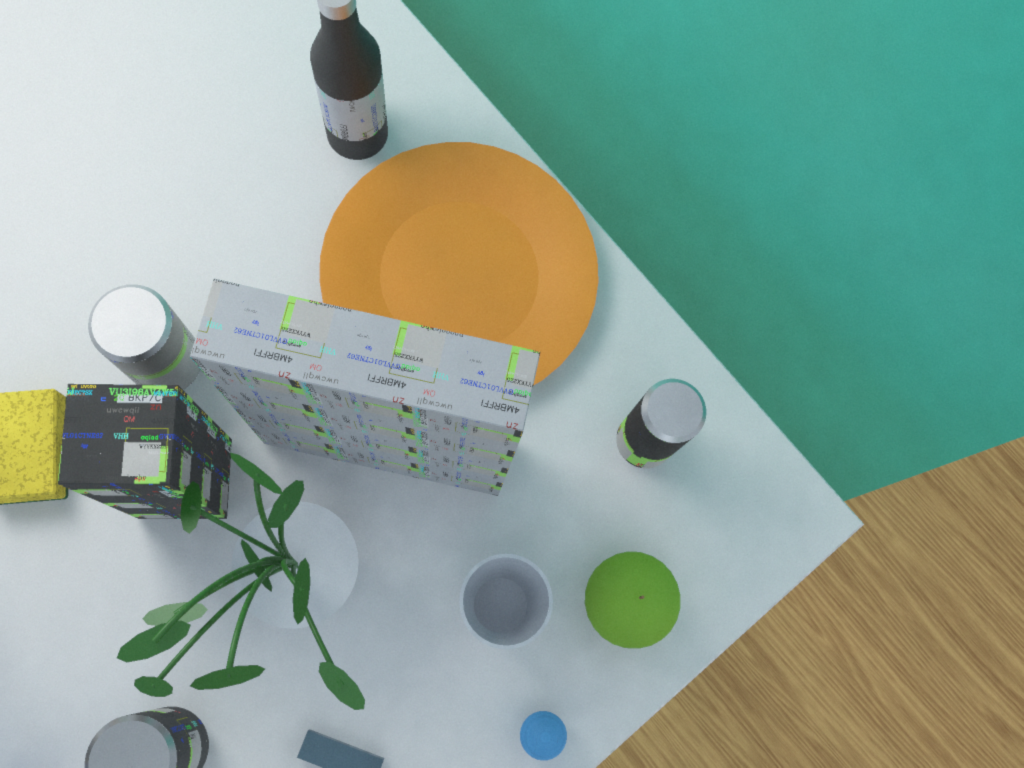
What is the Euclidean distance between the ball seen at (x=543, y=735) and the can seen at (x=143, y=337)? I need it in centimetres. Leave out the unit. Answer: 45.9
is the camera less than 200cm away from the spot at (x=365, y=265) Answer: yes
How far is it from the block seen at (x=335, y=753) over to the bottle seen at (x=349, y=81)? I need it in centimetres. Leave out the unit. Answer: 56.2
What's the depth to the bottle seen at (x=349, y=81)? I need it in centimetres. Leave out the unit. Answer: 89.3
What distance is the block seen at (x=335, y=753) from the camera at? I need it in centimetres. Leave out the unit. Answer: 88.7
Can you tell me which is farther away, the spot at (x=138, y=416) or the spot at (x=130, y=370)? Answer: spot at (x=130, y=370)
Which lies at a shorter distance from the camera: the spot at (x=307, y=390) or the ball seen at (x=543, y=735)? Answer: spot at (x=307, y=390)
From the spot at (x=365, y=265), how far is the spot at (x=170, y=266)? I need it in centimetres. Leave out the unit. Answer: 18.2
